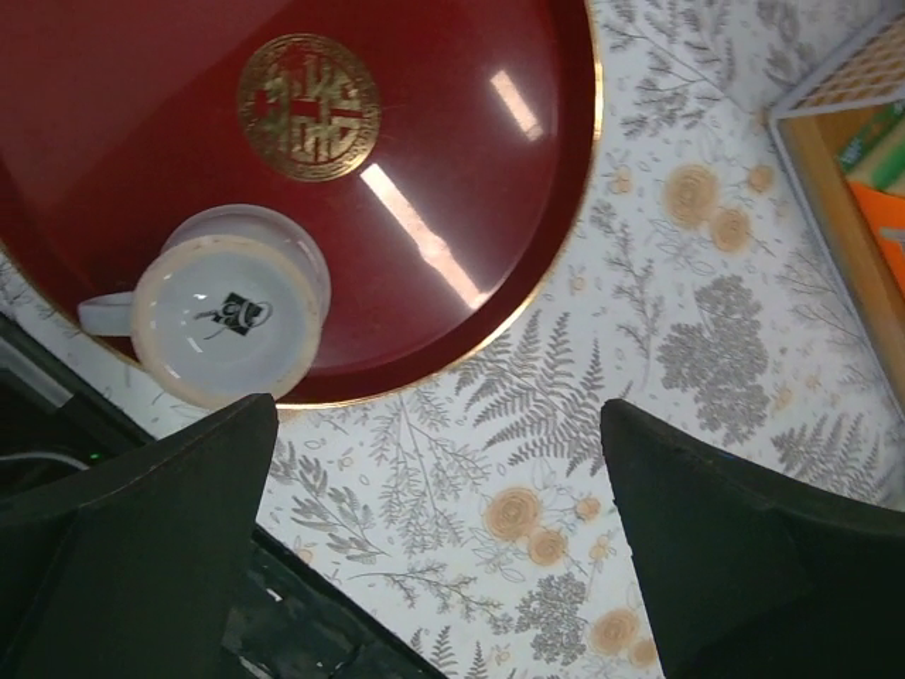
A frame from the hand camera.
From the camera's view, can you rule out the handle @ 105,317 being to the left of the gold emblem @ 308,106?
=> no
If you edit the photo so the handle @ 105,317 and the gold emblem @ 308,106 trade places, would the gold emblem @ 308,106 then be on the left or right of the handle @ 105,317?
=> left
